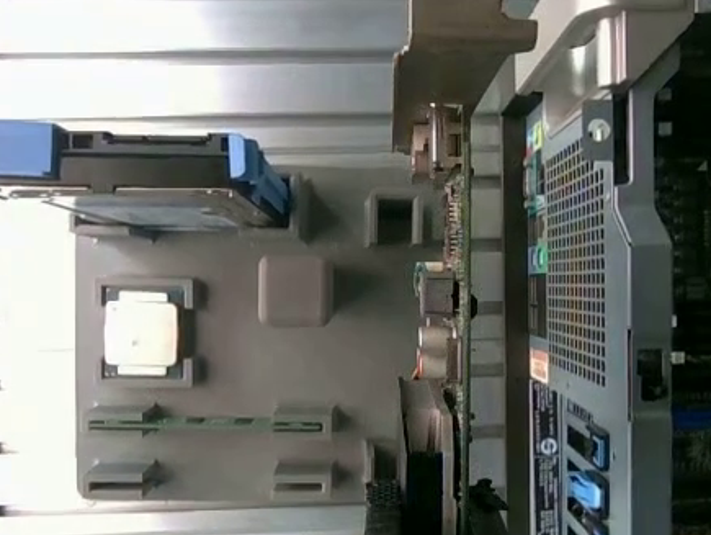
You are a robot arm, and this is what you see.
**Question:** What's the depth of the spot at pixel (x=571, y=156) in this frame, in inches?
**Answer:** 12 in.

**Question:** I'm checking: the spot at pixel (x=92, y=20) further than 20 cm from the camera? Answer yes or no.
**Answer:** Yes.

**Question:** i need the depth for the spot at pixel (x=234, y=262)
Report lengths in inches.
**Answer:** 16 in.

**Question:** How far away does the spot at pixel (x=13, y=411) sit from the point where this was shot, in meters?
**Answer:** 0.41 m.

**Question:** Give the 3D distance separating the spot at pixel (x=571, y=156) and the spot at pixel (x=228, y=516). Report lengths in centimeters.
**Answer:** 30 cm.

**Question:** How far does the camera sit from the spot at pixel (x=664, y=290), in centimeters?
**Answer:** 23 cm.

